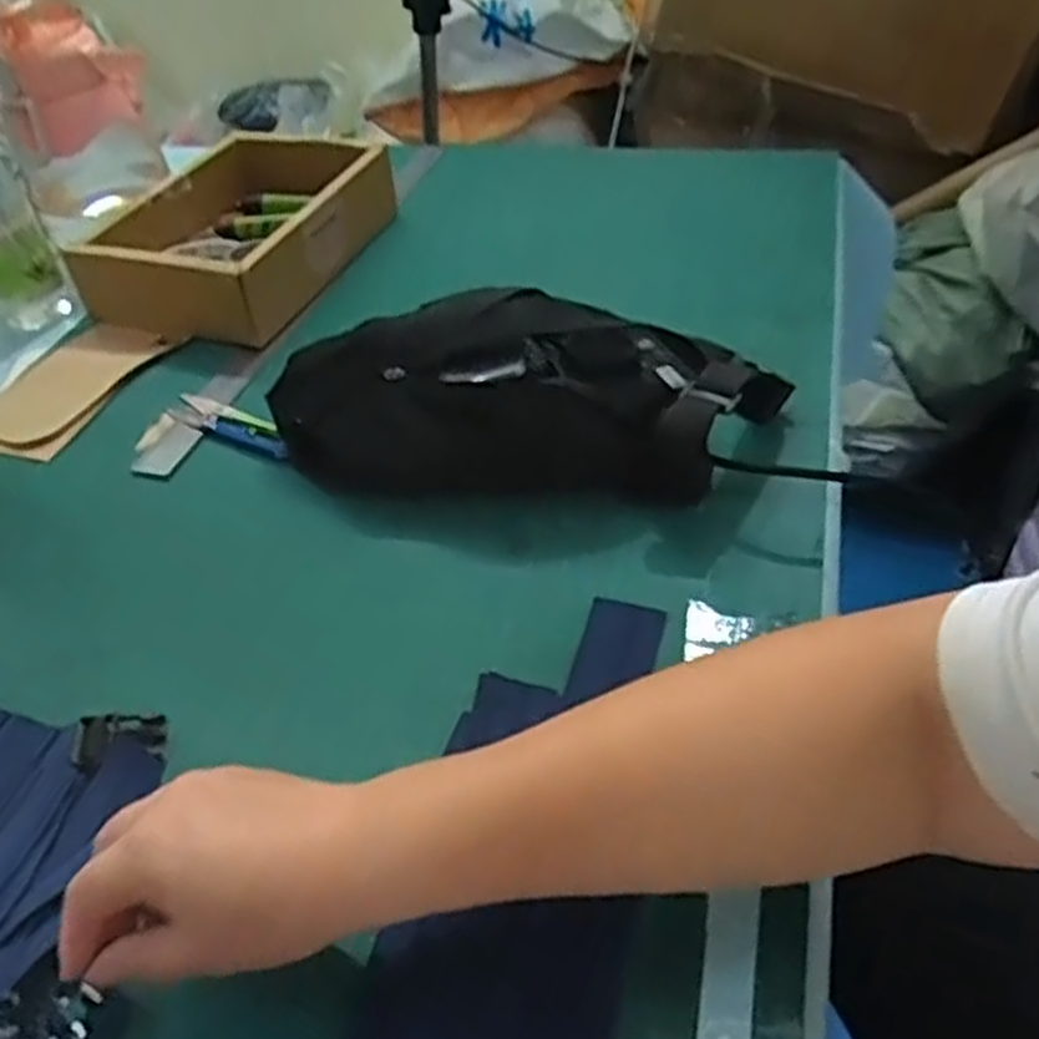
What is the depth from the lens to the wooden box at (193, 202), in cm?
81.2
